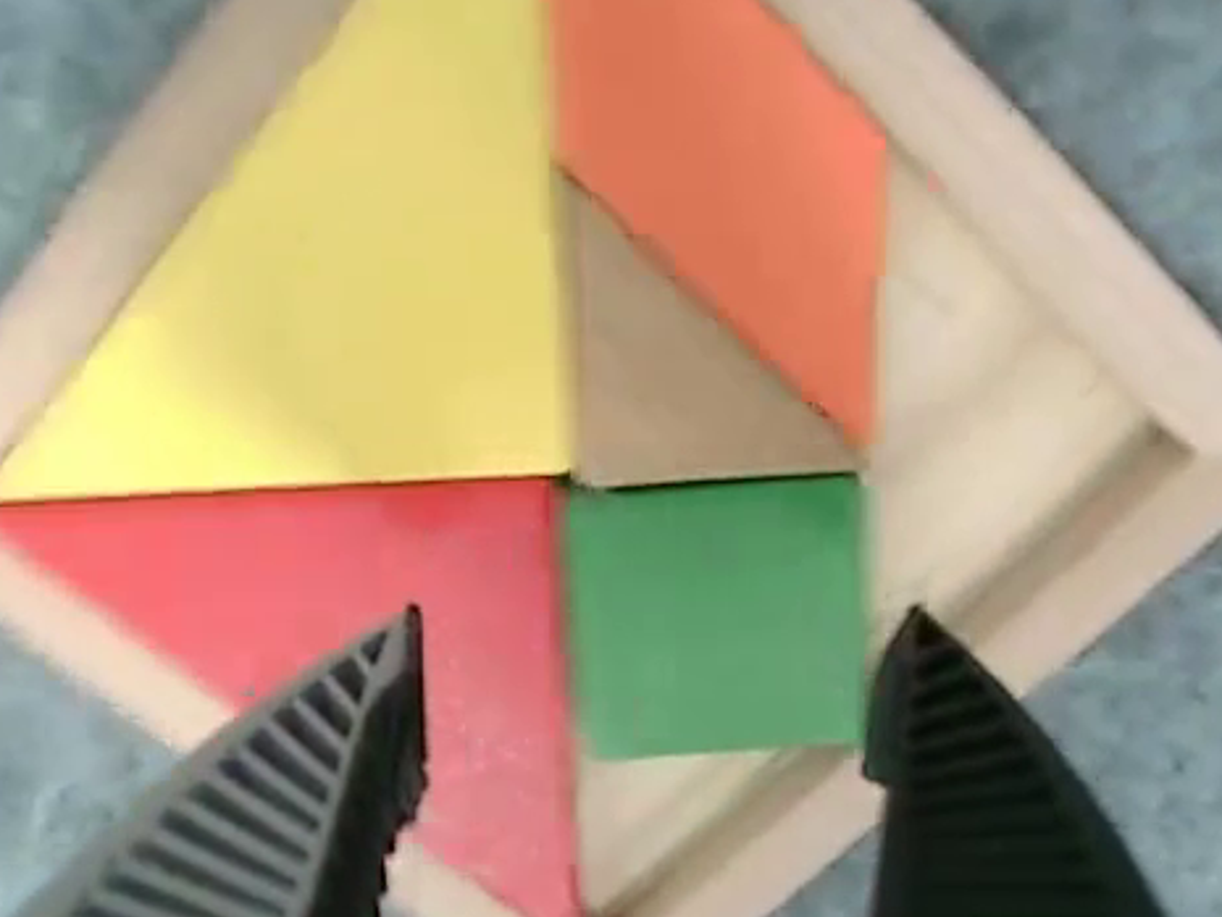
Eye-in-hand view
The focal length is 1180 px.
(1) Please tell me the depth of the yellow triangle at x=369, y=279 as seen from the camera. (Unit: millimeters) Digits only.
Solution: 136
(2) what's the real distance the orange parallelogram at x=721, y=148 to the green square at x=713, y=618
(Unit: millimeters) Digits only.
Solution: 56
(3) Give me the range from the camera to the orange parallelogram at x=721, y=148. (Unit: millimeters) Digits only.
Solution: 128
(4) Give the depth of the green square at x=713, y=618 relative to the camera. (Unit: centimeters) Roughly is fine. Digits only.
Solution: 15
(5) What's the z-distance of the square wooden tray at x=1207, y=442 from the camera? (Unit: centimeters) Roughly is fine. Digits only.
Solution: 13
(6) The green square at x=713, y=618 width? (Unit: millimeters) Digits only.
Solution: 37
